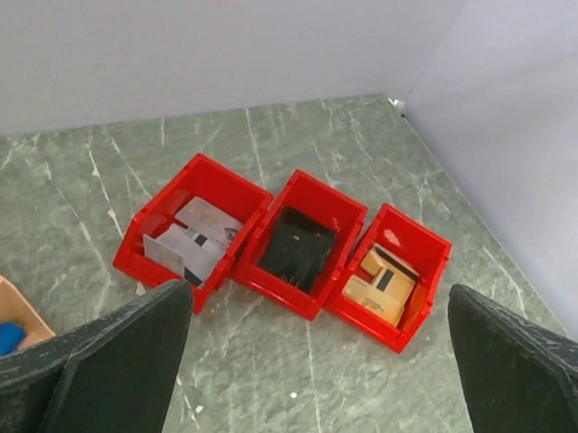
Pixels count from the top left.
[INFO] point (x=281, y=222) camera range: 704 mm.
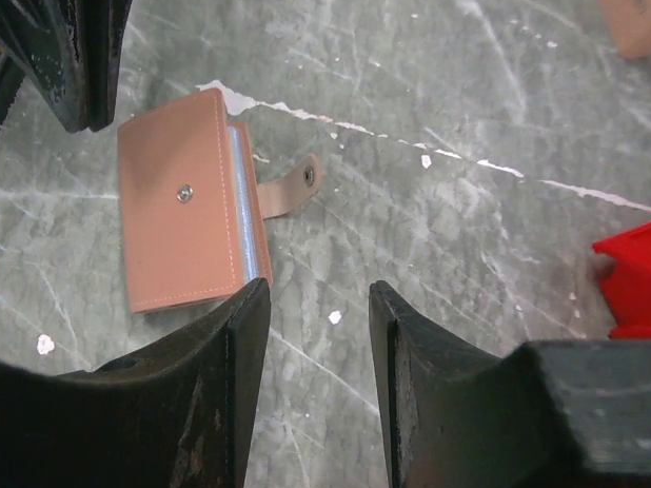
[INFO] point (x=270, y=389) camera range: 230 mm.
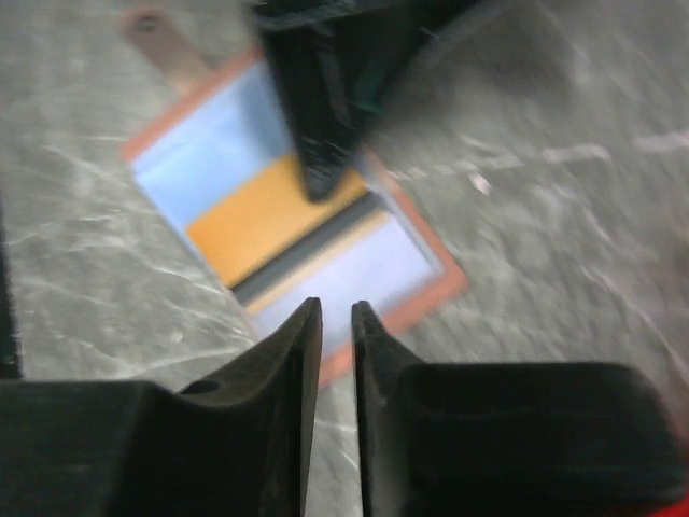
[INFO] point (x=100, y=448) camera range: 31 mm.
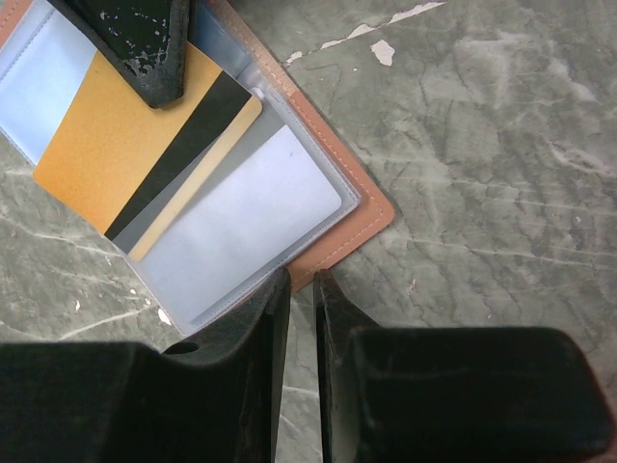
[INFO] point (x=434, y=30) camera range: 125 mm.
